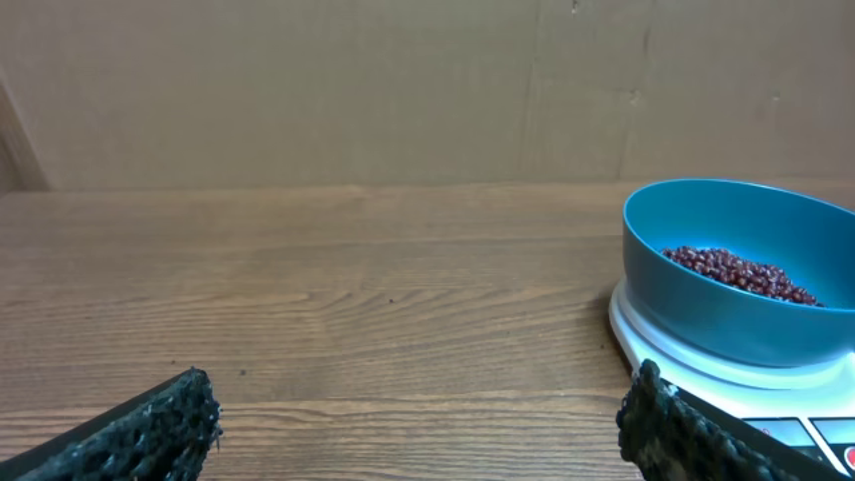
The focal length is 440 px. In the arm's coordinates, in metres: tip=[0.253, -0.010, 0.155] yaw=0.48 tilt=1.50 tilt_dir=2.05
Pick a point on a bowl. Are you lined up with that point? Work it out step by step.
Bowl: pixel (742, 315)
Where the gripper would land if lowered vertically: below the image
Offset right in the image ≈ 0.175 m
Offset up in the image ≈ 0.122 m
Image right, in the arm's axes = (cos(yaw), sin(yaw)) = (cos(0.48), sin(0.48)) = (0.887, 0.462)
Image up, in the arm's axes = (-sin(yaw), cos(yaw)) = (-0.462, 0.887)
Move = offset right × image right + offset up × image up = 0.175 × (0.887, 0.462) + 0.122 × (-0.462, 0.887) = (0.099, 0.189) m
Goal = tip + move = (0.253, -0.010) + (0.099, 0.189) = (0.352, 0.179) m
Length of the move = √(0.099² + 0.189²) = 0.213 m
Lined up (within 0.02 m)? 0.213 ≥ 0.02, so no
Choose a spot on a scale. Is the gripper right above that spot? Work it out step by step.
Scale: pixel (694, 361)
Where the gripper would land if lowered vertically: below the image
Offset right in the image ≈ 0.174 m
Offset up in the image ≈ 0.138 m
Image right, in the arm's axes = (cos(yaw), sin(yaw)) = (cos(0.48), sin(0.48)) = (0.887, 0.462)
Image up, in the arm's axes = (-sin(yaw), cos(yaw)) = (-0.462, 0.887)
Move = offset right × image right + offset up × image up = 0.174 × (0.887, 0.462) + 0.138 × (-0.462, 0.887) = (0.091, 0.203) m
Goal = tip + move = (0.253, -0.010) + (0.091, 0.203) = (0.344, 0.193) m
Length of the move = √(0.091² + 0.203²) = 0.222 m
Lined up (within 0.02 m)? 0.222 ≥ 0.02, so no
